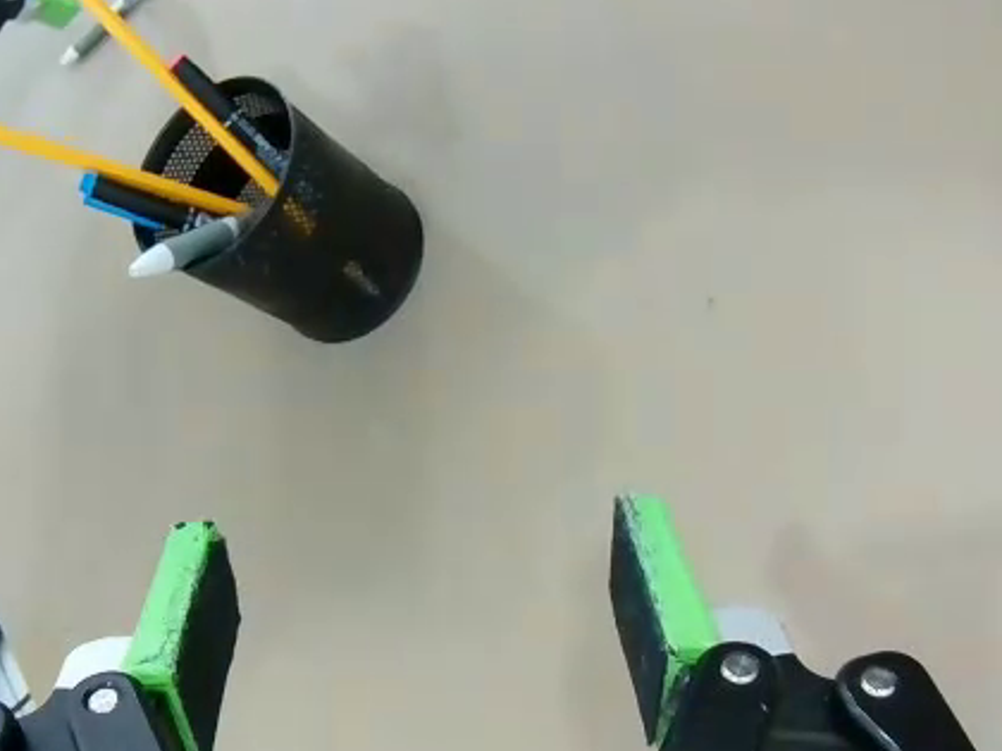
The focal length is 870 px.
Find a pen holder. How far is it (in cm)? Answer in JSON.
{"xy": [325, 258], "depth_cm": 33.2}
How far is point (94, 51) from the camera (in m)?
0.561
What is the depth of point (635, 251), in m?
0.330
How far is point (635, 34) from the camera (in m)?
0.356
